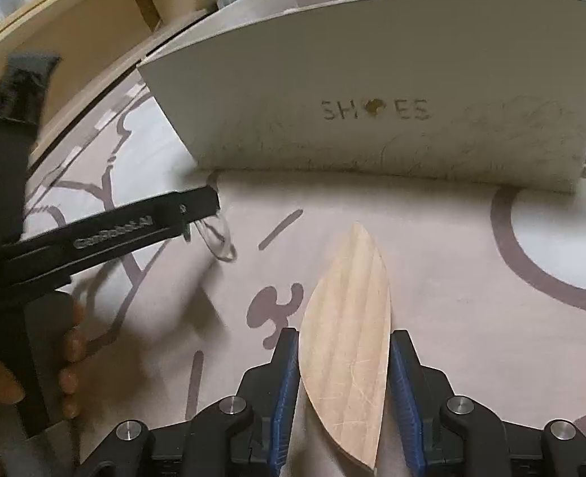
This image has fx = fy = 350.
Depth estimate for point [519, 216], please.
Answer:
154 mm
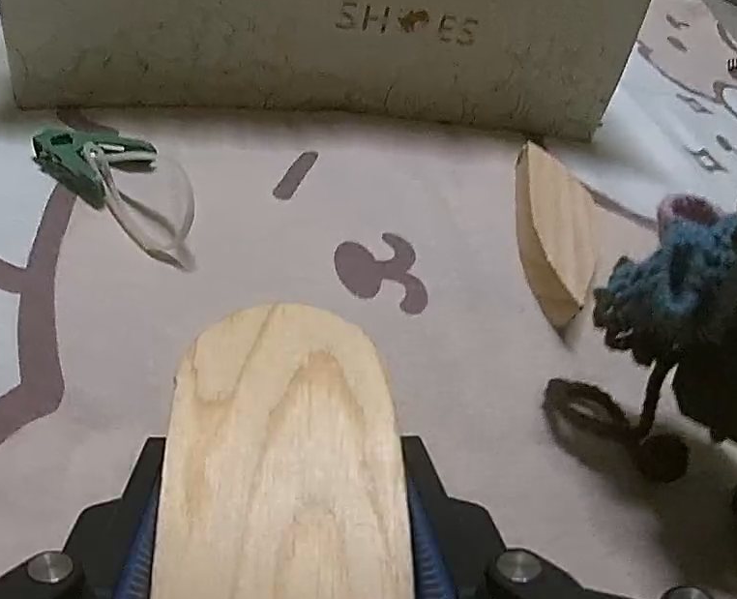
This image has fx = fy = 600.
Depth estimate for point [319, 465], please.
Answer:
98 mm
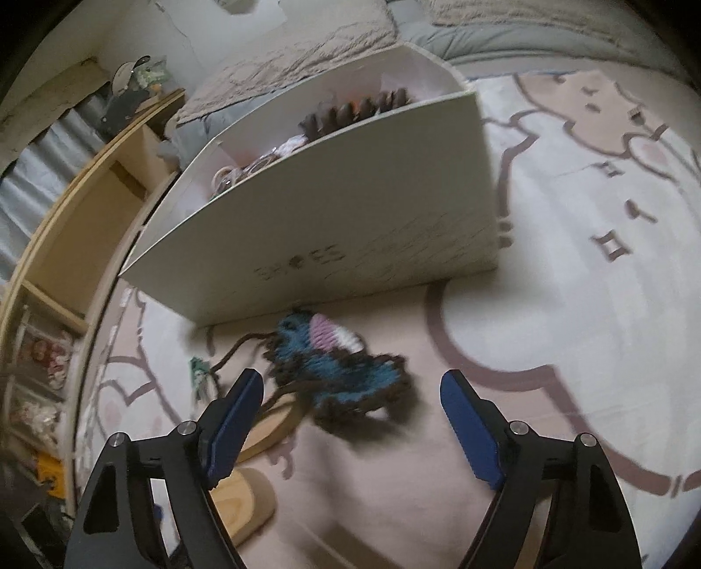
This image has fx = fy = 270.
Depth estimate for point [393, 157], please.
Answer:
97 mm
